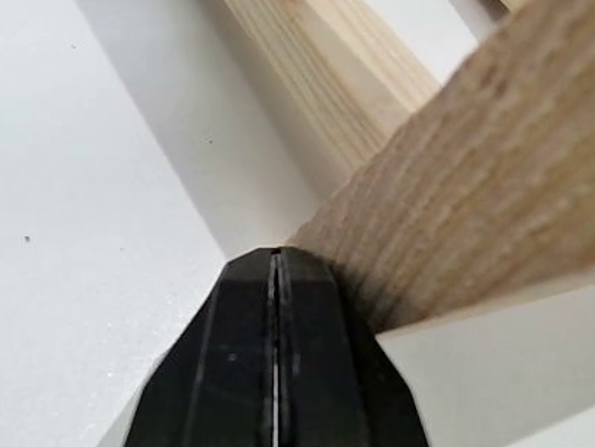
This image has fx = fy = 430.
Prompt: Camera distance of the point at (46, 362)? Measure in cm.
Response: 9.1 cm

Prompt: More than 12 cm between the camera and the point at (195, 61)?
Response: yep

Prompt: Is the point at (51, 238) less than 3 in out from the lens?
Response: nope

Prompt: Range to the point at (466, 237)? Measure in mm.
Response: 62 mm

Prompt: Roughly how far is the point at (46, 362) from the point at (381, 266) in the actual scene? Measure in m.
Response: 0.074 m

